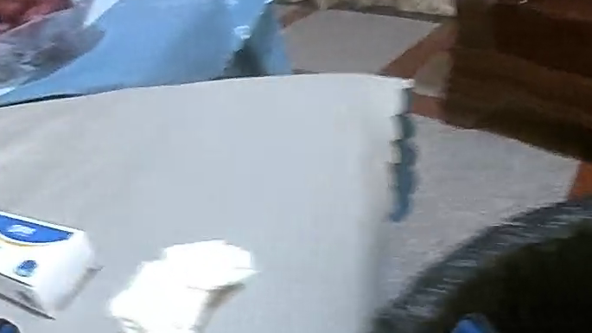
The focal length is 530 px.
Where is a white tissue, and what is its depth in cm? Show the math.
Location: (166, 303)
Opposite edges: (151, 261), (207, 312)
Apparent span = √((207 − 151)² + (312 − 261)²) = 76 px
Actual span ≈ 4.2 cm
Distance from the camera = focal length × actual span ÷ apparent span = 530 × 4.2 ÷ 76 = 29.3 cm
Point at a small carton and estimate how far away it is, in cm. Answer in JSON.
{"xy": [36, 264], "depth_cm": 31.9}
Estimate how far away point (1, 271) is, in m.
0.32
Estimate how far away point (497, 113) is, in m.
1.25
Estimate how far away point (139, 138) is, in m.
0.50
